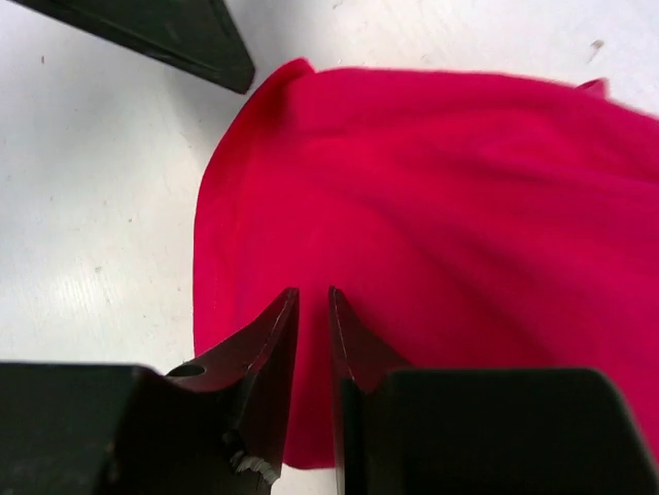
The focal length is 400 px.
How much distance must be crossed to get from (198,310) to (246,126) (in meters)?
0.096

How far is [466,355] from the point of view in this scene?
14.7 centimetres

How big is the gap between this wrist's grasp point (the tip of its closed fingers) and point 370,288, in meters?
0.030

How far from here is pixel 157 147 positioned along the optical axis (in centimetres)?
28.2

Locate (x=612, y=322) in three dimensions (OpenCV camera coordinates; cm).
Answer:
(8.9, 2.2, 12.6)

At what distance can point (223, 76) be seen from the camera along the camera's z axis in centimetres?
15.5

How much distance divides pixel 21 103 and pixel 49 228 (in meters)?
0.125

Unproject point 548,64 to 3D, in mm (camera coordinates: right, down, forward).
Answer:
(104, -90, 189)

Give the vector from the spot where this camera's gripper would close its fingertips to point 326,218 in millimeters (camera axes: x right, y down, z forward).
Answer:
(5, -33, 32)

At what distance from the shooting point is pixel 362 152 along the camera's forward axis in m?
0.176

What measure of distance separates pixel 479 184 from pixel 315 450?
124 millimetres

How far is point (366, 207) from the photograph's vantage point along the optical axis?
0.174 meters

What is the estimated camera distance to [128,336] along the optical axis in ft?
0.905

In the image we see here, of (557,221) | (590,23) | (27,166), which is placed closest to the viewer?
(557,221)

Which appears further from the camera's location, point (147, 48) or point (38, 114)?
point (38, 114)

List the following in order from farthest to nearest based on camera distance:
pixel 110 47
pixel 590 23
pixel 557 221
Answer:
pixel 110 47 > pixel 590 23 > pixel 557 221

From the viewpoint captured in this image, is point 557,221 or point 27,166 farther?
point 27,166

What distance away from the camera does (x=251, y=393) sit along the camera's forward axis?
65 millimetres

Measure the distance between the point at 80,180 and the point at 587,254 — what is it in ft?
1.100

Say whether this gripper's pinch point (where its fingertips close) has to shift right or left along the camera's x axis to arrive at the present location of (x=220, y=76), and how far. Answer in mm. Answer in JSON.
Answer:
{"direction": "left", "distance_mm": 36}

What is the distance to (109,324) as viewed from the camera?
0.284 meters

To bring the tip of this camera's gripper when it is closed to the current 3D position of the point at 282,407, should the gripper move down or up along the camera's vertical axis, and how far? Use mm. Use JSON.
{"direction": "down", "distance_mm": 23}

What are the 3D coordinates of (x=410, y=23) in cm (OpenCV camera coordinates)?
(4.4, -12.5, 21.8)

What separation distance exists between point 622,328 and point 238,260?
0.519 feet

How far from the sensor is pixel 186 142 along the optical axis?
0.890 ft

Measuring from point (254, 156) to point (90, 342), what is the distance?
0.198m
